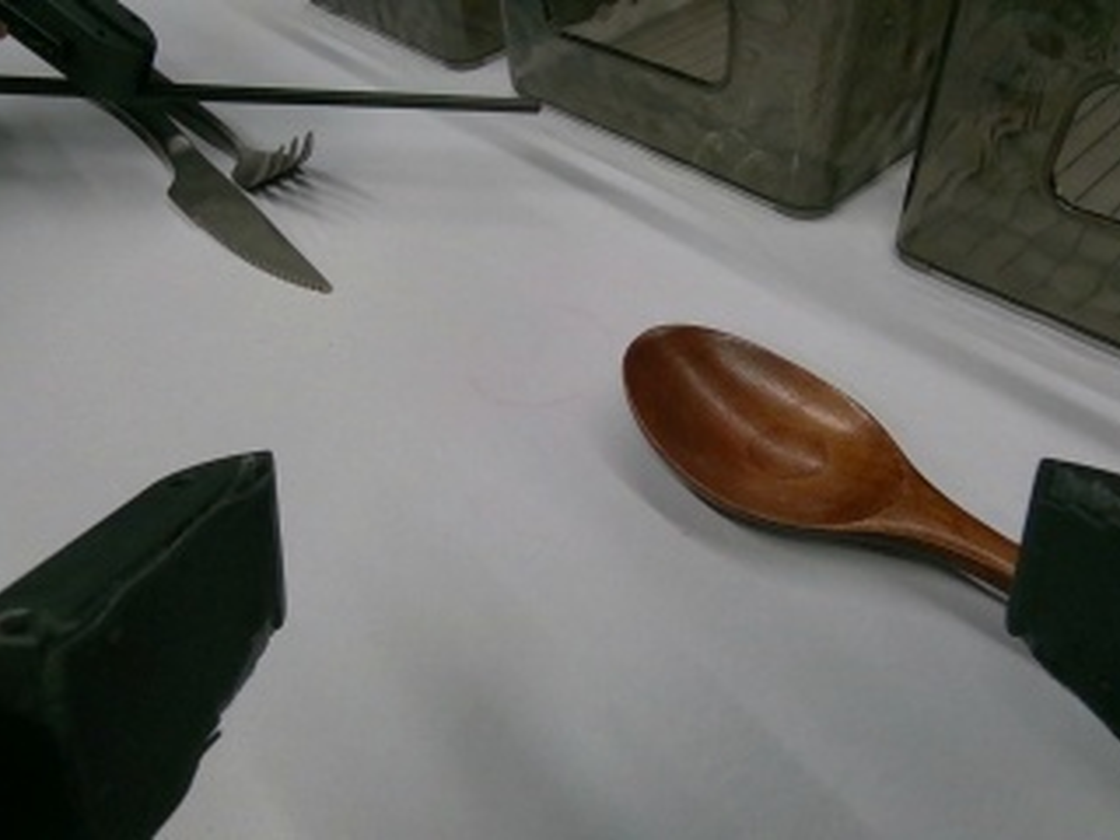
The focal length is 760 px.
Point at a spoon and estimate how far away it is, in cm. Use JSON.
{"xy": [778, 449], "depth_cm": 15.7}
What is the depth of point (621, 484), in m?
0.169
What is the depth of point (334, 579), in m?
0.161
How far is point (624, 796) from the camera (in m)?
0.126
